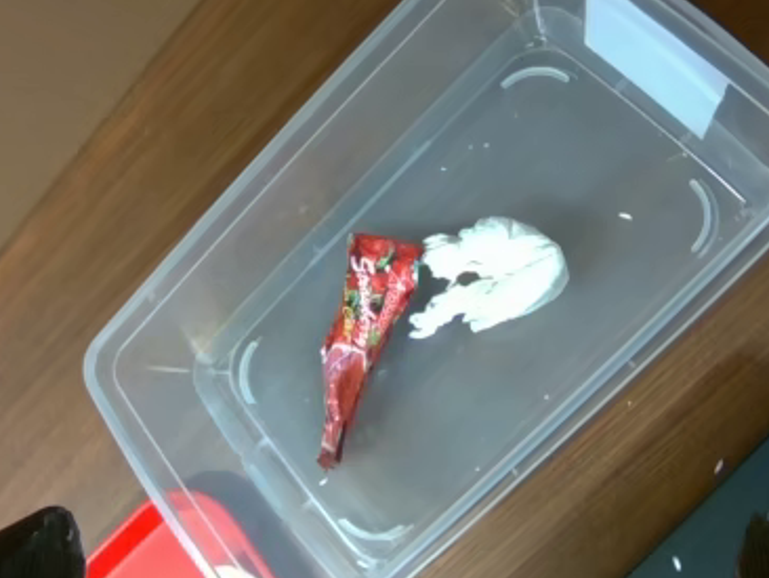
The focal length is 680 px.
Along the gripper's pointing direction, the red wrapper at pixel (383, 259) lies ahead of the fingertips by 288 mm.
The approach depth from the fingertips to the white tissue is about 262 mm.
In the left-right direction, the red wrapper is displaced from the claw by 16 mm left.
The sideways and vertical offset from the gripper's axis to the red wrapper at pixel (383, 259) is 16 mm left and 72 mm down.
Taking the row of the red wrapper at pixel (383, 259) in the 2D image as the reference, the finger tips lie below it.
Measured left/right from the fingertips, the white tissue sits 47 mm right.
